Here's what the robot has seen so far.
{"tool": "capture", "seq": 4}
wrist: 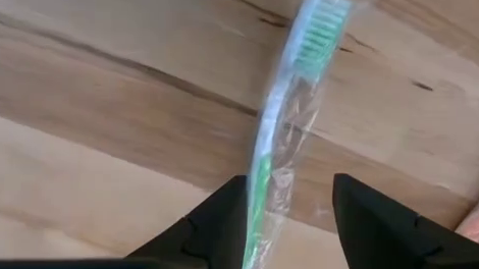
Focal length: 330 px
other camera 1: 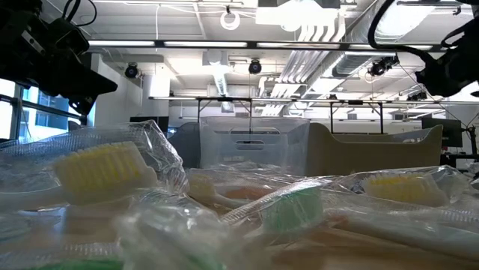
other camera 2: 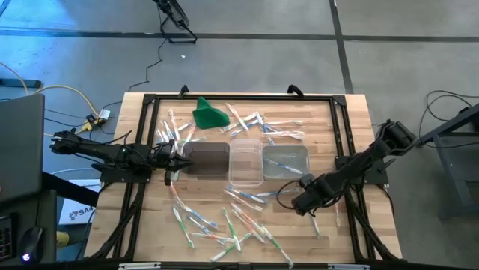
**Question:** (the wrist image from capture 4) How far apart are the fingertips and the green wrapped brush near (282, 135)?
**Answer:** 3.6 centimetres

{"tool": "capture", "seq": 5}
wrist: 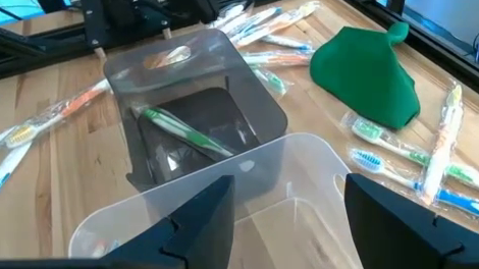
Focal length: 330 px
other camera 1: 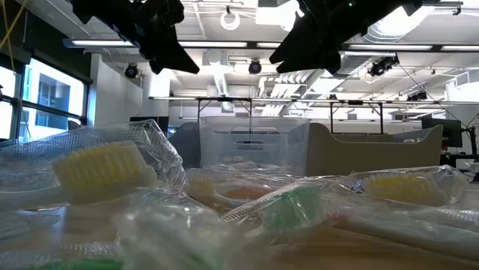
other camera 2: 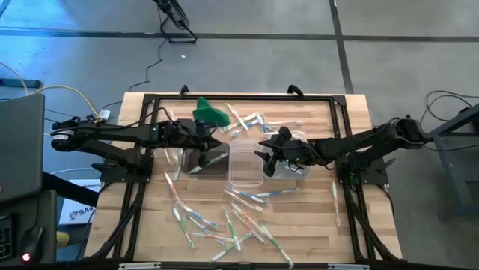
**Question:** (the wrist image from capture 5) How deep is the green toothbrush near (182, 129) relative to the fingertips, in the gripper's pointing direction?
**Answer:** 25.0 centimetres

